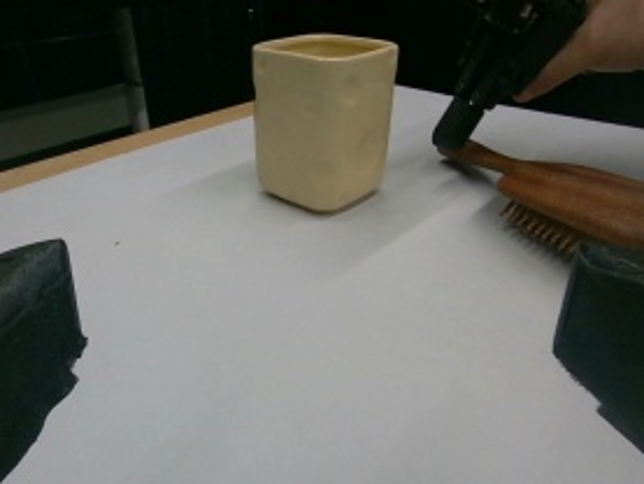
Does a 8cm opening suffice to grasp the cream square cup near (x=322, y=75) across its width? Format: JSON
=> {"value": false}
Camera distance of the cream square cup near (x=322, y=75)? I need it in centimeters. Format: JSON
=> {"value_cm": 32}
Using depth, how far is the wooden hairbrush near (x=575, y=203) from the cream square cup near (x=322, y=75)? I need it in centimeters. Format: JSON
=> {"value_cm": 17}
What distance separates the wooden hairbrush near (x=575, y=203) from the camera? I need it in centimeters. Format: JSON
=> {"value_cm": 31}
